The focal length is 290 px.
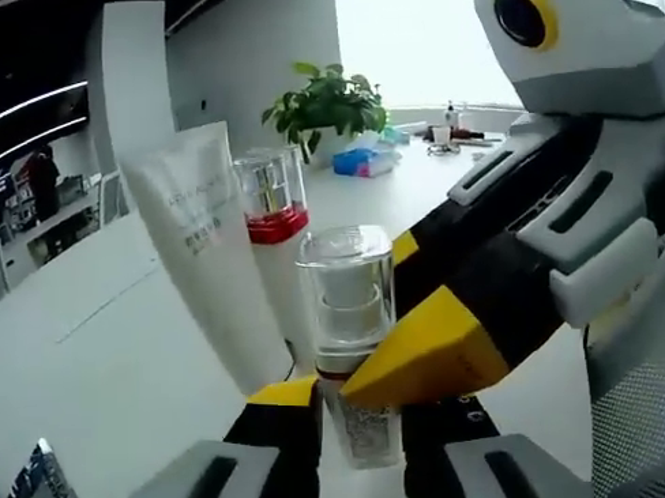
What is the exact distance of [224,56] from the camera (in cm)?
251.4

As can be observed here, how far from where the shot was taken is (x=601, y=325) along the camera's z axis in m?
0.165

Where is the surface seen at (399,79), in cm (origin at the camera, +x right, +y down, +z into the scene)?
(52.1, -137.7, 201.0)

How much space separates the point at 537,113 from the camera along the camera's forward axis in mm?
96

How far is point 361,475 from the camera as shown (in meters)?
0.135

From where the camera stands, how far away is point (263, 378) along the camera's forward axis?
152mm

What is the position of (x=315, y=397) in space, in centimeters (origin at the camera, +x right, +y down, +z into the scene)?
(-0.7, 5.4, 9.4)

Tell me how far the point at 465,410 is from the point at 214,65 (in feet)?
11.785

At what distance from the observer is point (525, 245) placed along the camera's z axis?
2.36 inches

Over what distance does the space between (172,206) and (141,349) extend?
249 millimetres

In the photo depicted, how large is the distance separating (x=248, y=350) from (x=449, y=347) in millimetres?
112

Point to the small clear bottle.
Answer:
[349, 310]

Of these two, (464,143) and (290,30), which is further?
(290,30)

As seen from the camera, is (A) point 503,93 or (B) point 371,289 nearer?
(B) point 371,289

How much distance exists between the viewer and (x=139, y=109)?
2.085 m

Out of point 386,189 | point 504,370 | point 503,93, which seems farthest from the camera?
point 503,93

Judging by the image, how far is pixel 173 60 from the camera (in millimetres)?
2806

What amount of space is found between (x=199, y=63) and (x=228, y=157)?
368.2 cm
